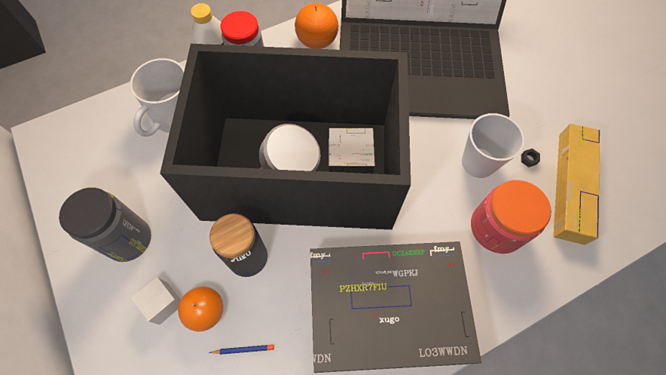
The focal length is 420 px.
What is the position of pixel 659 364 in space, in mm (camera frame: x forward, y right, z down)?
(1355, 1048, 568)

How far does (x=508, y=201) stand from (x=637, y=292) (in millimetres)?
1234

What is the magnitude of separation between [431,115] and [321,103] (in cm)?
19.7

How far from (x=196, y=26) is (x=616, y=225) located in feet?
2.403

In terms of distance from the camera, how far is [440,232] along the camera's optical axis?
65.5 centimetres

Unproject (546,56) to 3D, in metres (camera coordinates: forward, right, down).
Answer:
(0.796, 0.403, -0.247)

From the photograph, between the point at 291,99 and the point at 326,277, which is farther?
the point at 291,99

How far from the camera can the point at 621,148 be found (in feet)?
2.352

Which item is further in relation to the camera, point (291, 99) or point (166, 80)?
point (166, 80)

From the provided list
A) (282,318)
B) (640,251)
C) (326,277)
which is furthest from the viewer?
(640,251)

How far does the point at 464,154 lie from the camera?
2.220ft

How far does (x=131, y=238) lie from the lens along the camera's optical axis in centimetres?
58.8

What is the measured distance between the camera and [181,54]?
6.083 feet

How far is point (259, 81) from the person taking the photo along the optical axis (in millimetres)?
637

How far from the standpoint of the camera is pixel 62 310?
606mm

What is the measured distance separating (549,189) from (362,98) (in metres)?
0.337

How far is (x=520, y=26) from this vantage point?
0.826 metres
